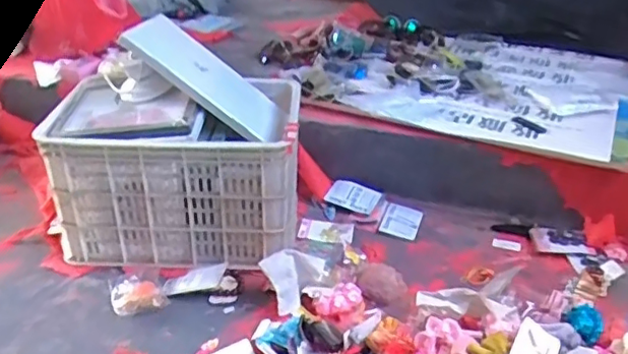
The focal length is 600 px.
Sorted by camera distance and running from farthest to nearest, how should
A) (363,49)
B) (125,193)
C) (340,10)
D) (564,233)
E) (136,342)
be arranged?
(340,10), (363,49), (564,233), (125,193), (136,342)

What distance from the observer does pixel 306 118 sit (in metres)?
1.61

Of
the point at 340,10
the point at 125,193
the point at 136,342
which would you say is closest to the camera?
the point at 136,342

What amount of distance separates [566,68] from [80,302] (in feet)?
5.47

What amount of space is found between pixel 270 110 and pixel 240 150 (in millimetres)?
300

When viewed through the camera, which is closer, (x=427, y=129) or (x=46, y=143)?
(x=46, y=143)

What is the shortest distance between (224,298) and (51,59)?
115.4 cm

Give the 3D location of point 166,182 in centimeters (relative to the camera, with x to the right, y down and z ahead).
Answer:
(-30.2, 1.1, 122.7)

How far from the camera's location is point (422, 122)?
1.57 meters

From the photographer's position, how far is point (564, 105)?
1.68 metres

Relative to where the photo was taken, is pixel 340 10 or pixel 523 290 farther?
pixel 340 10

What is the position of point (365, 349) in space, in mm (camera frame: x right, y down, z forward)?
(89, 300, 1047)

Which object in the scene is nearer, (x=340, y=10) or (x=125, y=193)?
(x=125, y=193)

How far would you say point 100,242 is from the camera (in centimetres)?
130.3

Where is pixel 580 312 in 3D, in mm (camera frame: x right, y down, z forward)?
(487, 248, 1097)

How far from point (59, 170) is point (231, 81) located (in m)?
0.44

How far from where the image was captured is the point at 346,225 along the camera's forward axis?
148.9 cm

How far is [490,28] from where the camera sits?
7.532 ft

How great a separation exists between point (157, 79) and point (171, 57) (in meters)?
0.06

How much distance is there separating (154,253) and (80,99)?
39.0 cm

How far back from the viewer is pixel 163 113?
4.160 ft

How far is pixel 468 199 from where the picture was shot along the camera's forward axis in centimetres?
156.1

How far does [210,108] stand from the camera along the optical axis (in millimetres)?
1274
